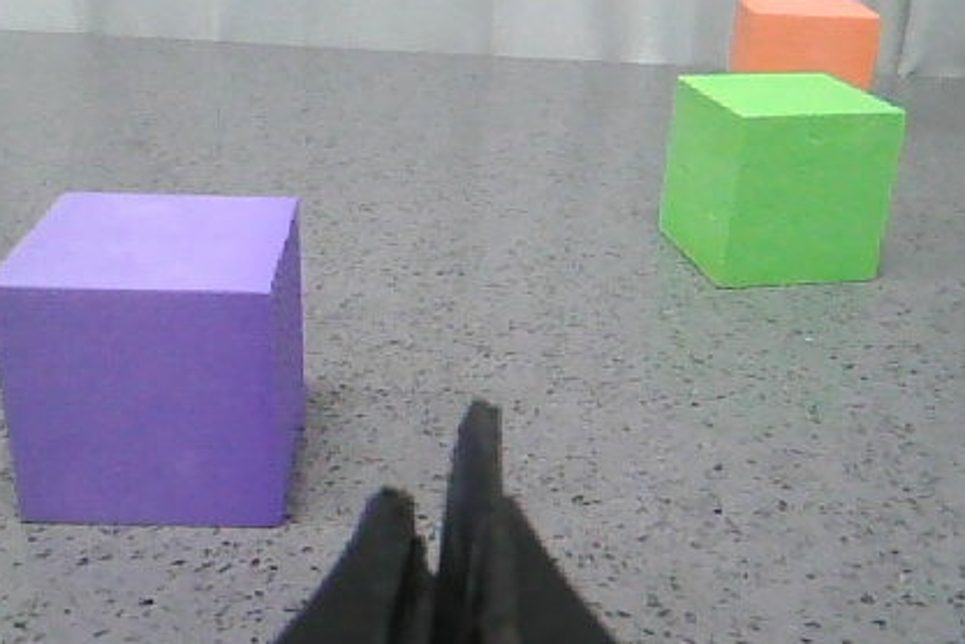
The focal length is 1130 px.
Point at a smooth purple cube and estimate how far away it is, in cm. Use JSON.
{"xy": [149, 357], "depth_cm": 24.3}
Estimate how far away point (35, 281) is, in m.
0.239
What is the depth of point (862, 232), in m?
0.402
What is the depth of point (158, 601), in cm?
23.7
